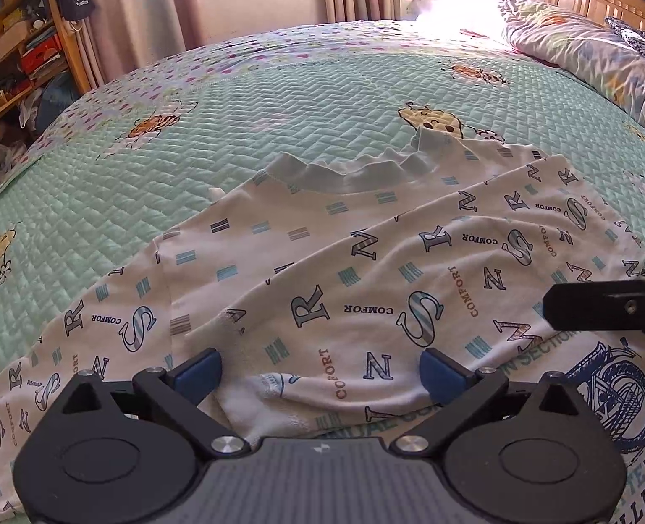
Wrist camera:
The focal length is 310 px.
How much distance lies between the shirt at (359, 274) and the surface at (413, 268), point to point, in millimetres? 32 mm.
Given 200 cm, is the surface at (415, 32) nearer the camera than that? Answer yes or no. Yes.
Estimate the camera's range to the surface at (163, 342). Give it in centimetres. 15.4 cm.
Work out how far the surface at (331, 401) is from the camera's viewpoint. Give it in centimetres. 12.8 cm.
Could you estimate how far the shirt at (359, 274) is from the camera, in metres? 0.178 m.
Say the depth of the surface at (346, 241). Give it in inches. 7.3 in.
